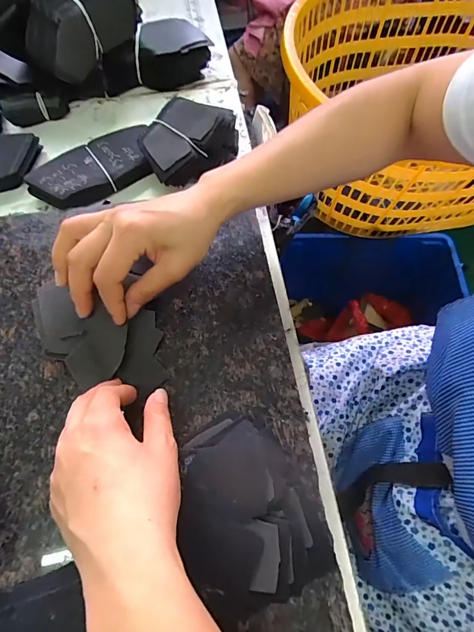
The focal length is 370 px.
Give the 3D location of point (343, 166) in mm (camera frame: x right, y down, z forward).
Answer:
(99, -139, 339)

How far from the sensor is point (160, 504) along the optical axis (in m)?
0.200

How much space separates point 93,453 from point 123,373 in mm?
115

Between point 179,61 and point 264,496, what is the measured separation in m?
0.545

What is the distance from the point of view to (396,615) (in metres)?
0.386

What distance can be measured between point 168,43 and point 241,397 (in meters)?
0.488

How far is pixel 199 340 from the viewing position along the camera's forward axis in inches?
13.46

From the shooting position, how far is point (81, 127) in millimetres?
480

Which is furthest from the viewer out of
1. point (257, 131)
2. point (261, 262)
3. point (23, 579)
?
point (257, 131)

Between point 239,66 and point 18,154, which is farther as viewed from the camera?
point 239,66

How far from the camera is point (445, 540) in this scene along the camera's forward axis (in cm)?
33.7

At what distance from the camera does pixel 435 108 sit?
1.010 feet

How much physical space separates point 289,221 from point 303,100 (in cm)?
25.2

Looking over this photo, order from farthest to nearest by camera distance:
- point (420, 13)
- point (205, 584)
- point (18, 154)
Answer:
point (420, 13) → point (18, 154) → point (205, 584)

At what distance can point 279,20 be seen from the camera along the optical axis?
92.9 cm

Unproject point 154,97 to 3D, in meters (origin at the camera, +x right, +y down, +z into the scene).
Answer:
(-0.115, -0.303, 0.504)

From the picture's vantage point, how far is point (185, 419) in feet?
1.028

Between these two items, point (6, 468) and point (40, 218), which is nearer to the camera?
point (6, 468)

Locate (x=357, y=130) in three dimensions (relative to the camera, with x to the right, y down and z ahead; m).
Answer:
(0.104, -0.161, 0.316)

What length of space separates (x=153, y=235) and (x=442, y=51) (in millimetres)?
905

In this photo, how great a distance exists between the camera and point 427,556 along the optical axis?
34.0cm

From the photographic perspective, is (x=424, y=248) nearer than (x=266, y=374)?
No

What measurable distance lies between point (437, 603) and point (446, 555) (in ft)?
0.168
